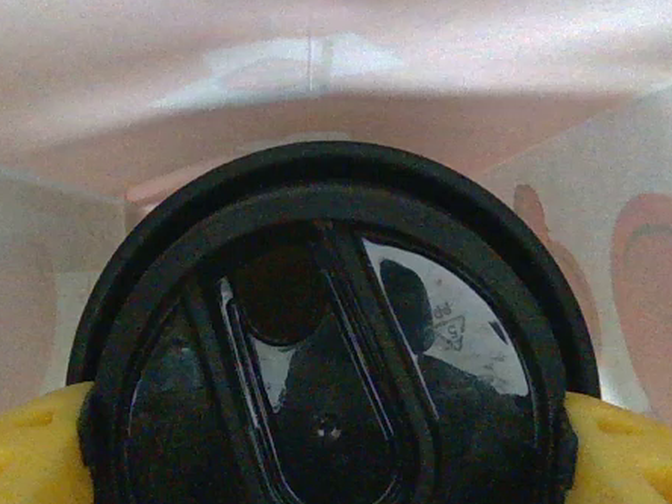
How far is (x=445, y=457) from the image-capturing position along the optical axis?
0.288 feet

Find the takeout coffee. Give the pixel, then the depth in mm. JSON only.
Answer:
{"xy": [326, 350], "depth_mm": 89}

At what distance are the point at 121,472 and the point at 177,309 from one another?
0.080ft

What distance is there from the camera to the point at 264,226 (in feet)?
0.28

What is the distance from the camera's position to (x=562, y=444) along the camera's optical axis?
0.09 metres

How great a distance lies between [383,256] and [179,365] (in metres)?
0.03

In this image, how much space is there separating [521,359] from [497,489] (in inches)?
0.73

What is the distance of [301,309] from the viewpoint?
89 mm

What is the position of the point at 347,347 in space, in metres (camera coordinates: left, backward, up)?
(-0.002, -0.089, -0.014)

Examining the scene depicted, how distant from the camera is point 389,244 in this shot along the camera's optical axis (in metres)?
0.09

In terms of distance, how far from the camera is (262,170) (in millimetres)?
92

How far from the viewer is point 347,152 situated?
0.295 ft

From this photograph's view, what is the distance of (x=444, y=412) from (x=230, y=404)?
0.102 feet

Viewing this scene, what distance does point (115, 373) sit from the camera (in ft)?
0.28

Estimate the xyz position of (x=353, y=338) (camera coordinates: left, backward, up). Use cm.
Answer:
(-0.3, -8.8, -1.3)
